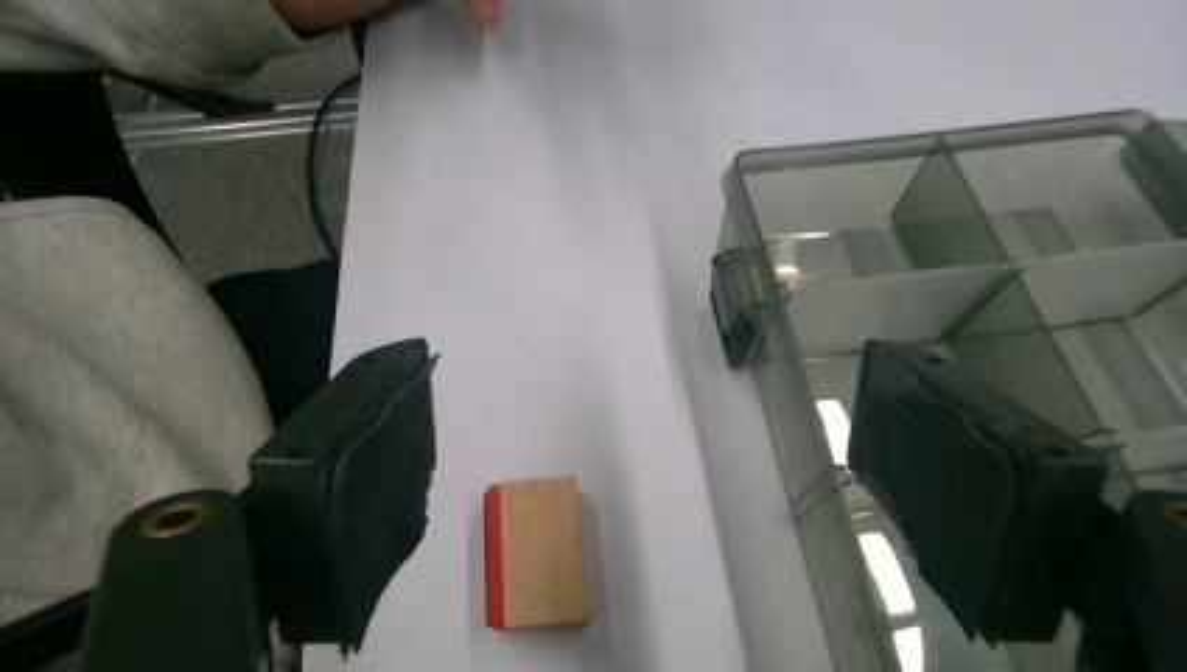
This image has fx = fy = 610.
Fingers open to 4.6 cm. Is the block seen at column 538, row 553 too wide for them?
1. No
2. Yes
1
To get to the block seen at column 538, row 553 in this view, which way must the small dark clip slide, left or right?
1. left
2. right
1
The small dark clip won't move. To reach it, does the block seen at column 538, row 553 go up or down in the image?
1. up
2. down
1
